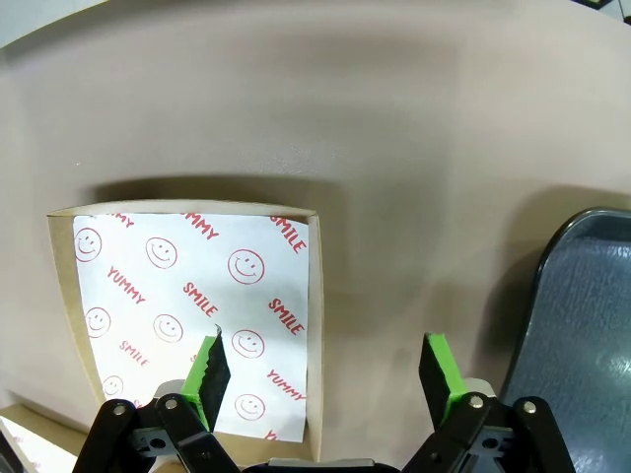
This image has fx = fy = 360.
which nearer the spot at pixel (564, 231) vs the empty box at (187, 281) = spot at pixel (564, 231)
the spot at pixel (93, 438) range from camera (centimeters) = 7.0
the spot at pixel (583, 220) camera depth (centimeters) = 11.8
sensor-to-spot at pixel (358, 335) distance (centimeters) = 17.1
